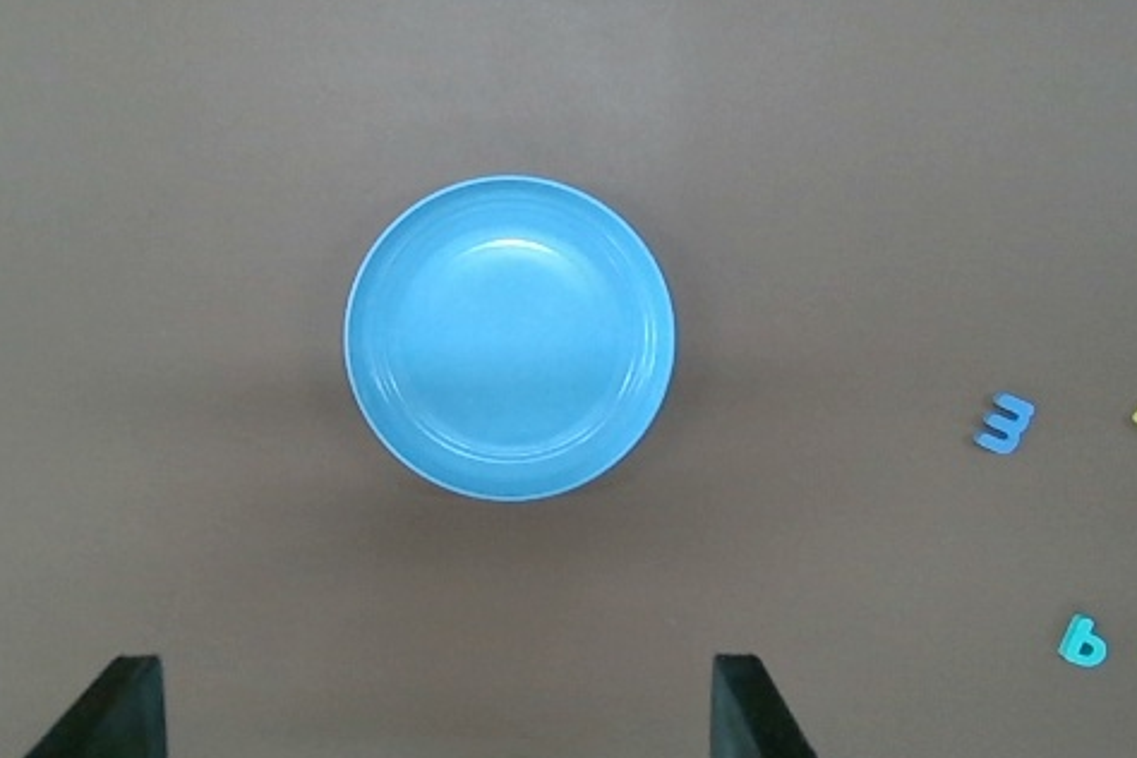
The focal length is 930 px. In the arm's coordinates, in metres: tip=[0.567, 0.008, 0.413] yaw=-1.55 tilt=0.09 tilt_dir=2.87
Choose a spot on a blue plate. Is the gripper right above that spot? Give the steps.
Blue plate: pixel (509, 313)
Going straight down, the gripper lands at: (499, 309)
Gap right in the image ≈ 0.006 m
Gap up in the image ≈ -0.002 m
Image right, in the arm's axes = (cos(yaw), sin(yaw)) = (cos(-1.55), sin(-1.55)) = (0.021, -1.000)
Image up, in the arm's axes = (-sin(yaw), cos(yaw)) = (1.000, 0.021)
Move = gap right * image right + gap up * image up = 0.006 * (0.021, -1.000) + (-0.002) * (1.000, 0.021) = (-0.002, -0.006) m
Target = tip + move = (0.567, 0.008) + (-0.002, -0.006) = (0.565, 0.002) m
Distance to move = sqrt((-0.002)^2 + (-0.006)^2) = 0.006 m
Lined up (within 0.02 m)? 0.006 < 0.02, so yes
